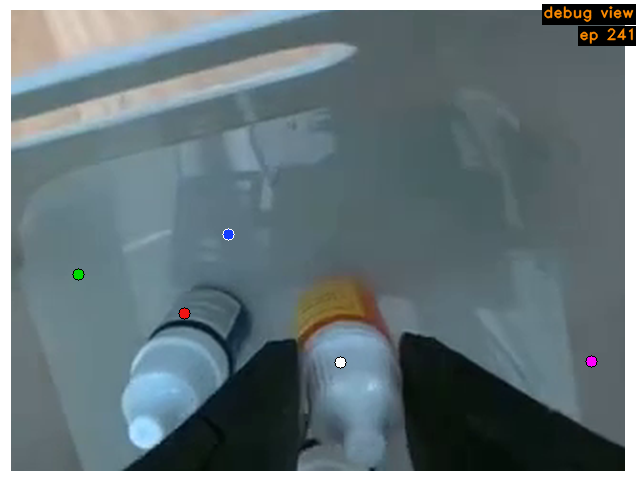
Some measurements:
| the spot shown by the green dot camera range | 5.5 inches |
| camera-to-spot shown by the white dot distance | 3.8 inches |
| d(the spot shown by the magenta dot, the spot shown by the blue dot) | 3.2 inches |
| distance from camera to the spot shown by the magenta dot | 5.3 inches |
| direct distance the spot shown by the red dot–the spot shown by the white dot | 1.8 inches |
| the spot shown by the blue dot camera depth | 5.3 inches |
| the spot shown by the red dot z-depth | 5.1 inches |
